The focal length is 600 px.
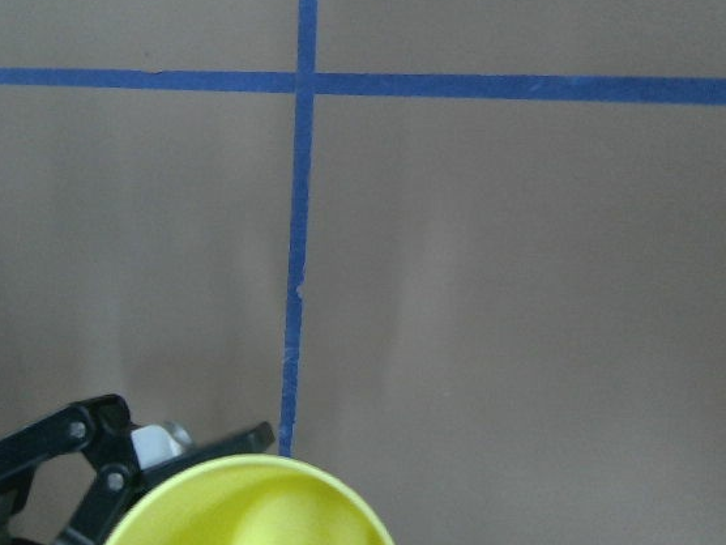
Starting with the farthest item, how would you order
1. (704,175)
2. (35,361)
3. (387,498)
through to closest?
(35,361) → (387,498) → (704,175)

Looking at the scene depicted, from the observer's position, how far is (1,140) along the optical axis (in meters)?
0.382

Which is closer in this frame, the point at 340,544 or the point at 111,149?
the point at 340,544

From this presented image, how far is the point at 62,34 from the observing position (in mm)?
348

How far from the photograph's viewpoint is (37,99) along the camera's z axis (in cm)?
36.4

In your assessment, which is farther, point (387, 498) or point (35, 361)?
point (35, 361)

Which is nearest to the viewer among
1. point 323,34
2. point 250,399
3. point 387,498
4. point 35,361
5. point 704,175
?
point 704,175

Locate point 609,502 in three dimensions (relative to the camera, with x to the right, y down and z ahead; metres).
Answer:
(0.111, 0.104, 0.274)

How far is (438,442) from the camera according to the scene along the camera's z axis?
30.1 cm

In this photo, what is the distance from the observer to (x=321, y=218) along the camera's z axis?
0.999 ft

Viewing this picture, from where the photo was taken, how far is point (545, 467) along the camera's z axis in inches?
11.12

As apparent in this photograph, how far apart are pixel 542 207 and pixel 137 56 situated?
0.232m

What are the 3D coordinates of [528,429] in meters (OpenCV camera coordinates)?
(0.077, 0.073, 0.282)

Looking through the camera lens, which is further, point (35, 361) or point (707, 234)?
point (35, 361)

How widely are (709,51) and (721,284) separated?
0.090 m

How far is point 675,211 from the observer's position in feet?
0.800

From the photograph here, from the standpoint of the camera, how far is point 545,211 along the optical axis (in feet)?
0.861

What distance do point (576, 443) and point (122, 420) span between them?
19.4cm

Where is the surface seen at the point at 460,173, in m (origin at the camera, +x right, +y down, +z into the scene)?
(0.044, -0.045, 0.274)

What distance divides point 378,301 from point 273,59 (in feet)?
0.431

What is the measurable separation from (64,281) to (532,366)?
0.290 meters

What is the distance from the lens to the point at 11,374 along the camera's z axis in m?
0.418

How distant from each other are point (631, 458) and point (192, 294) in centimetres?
23.9
